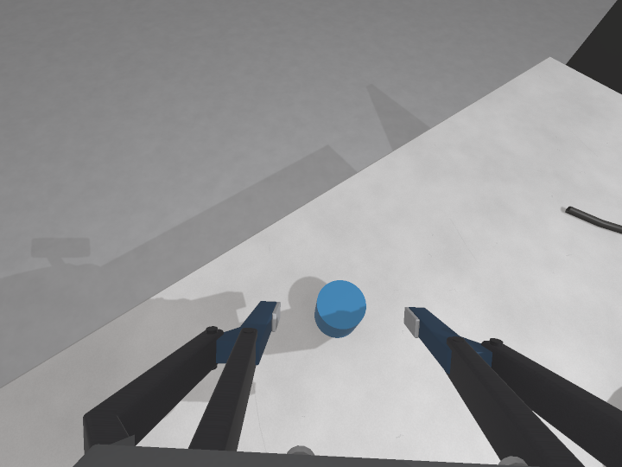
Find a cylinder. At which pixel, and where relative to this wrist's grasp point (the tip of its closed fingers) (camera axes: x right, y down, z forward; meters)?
(339,309), offset (0.000, 0.002, 0.014)

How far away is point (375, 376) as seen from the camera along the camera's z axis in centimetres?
18.7

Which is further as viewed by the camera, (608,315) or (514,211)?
(514,211)

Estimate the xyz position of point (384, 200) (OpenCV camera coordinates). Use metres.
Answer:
(0.065, -0.029, 0.257)

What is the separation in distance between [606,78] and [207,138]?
1.198 metres

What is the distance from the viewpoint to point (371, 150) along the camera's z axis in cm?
124.1

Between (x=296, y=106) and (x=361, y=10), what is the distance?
1008mm

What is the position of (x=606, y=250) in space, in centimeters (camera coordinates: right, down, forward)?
(24.3, 1.4, 24.1)

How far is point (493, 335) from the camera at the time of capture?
203 mm

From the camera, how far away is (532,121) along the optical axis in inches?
12.47

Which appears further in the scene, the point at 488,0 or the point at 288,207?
the point at 488,0

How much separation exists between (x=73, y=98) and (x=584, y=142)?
1.775 metres

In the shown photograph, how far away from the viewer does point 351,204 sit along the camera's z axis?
0.253 meters

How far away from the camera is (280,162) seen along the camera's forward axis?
1.189 meters

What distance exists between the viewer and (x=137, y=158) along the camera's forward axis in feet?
3.828

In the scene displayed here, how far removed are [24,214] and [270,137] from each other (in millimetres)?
925

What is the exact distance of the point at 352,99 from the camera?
140.5cm

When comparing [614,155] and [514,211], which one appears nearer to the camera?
[514,211]
